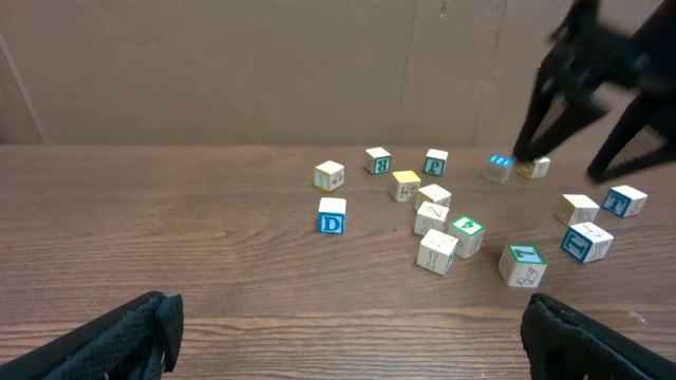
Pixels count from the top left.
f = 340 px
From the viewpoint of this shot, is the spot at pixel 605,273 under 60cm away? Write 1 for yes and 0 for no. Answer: 1
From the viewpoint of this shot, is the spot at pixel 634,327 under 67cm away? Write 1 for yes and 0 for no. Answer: 1
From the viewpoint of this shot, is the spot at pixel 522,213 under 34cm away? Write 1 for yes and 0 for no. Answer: 0
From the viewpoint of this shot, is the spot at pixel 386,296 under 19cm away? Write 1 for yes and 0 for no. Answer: 0
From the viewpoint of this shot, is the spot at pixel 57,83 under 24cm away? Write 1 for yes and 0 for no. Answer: 0
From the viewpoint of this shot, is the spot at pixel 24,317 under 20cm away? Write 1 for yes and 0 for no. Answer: 0
